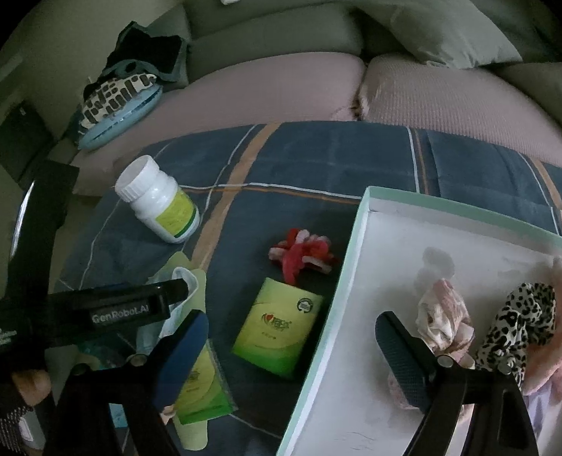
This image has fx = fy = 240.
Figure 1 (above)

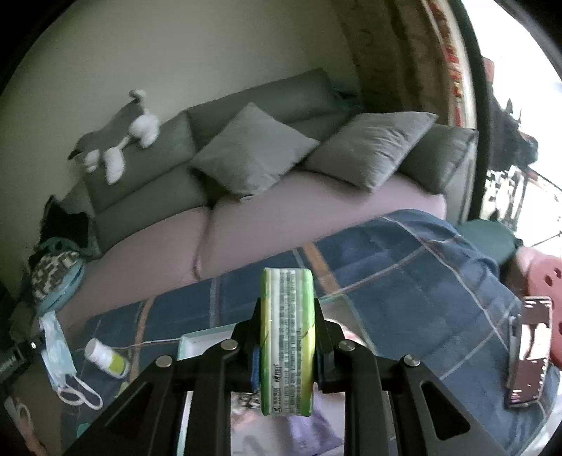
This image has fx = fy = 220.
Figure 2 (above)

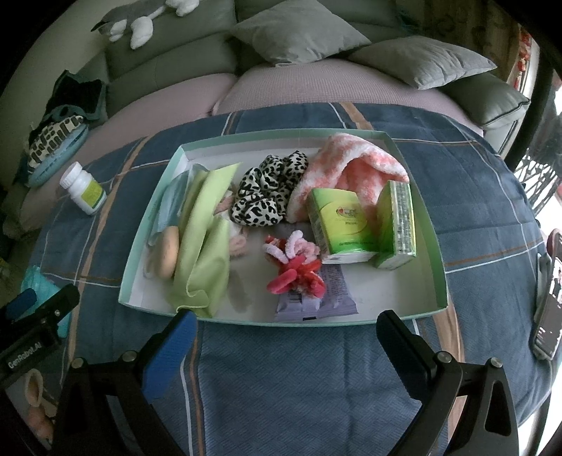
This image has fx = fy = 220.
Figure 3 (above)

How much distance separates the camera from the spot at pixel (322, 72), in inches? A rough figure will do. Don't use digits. Eighteen inches
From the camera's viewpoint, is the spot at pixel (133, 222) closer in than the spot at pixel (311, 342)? Nope
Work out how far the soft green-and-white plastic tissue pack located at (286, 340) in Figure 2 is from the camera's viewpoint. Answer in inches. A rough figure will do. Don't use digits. Three inches
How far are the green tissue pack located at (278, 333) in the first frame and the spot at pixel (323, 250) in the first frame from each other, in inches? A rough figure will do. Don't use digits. Three inches
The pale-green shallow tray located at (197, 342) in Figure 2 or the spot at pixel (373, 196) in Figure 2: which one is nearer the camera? The pale-green shallow tray located at (197, 342) in Figure 2
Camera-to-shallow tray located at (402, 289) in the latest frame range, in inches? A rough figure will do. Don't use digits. Seven inches
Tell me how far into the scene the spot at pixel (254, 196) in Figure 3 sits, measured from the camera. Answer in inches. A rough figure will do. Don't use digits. Eight inches
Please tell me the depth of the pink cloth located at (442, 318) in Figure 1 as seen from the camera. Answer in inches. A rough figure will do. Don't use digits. Four inches
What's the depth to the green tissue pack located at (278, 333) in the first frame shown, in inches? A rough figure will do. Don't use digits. Six inches
